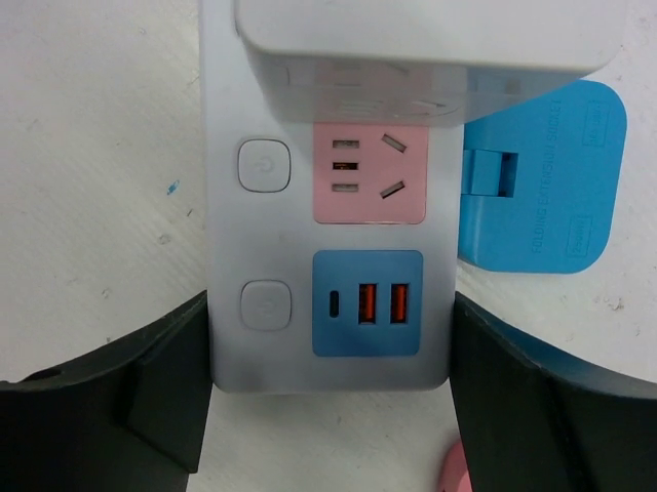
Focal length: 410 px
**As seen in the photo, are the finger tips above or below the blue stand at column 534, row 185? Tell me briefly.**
The finger tips appear below the blue stand at column 534, row 185 in the photo.

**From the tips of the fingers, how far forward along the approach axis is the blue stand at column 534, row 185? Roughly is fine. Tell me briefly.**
About 2 cm along the axis.

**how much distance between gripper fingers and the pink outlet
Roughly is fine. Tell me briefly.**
5 cm, roughly.

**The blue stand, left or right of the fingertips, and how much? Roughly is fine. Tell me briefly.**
Roughly 7 cm to the right for the blue stand.

